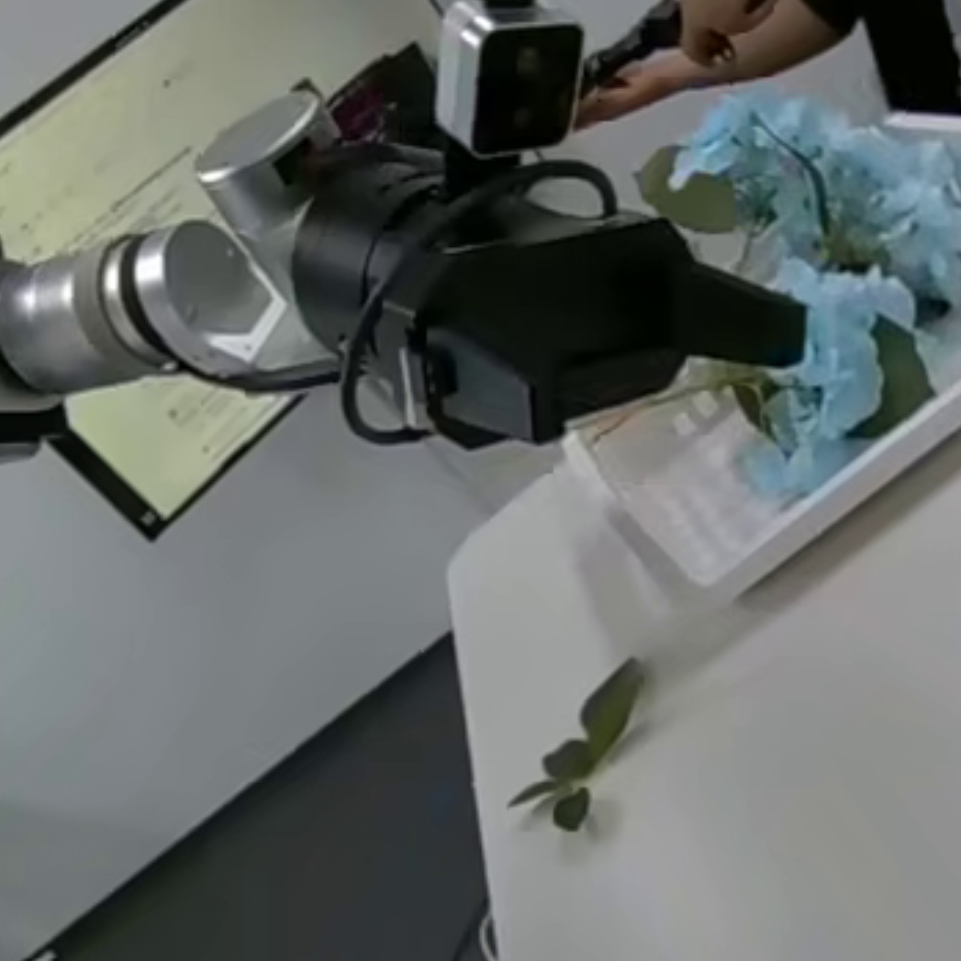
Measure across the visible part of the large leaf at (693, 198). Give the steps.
True size ≈ 9.4 cm
Opposite edges: (644, 164), (737, 228)
Size in the image = √((737 - 644)² + (228 - 164)²) = 113 px
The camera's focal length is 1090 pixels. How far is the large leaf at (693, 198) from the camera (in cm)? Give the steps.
Depth = focal length × true size / size in the image = 1090 × 9.4 / 113 = 90.7 cm
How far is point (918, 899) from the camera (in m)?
0.487
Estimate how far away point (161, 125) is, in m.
1.865
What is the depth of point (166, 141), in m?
1.872
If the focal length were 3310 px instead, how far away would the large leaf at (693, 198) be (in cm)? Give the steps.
Depth = focal length × true size / size in the image = 3310 × 9.4 / 113 = 275.3 cm
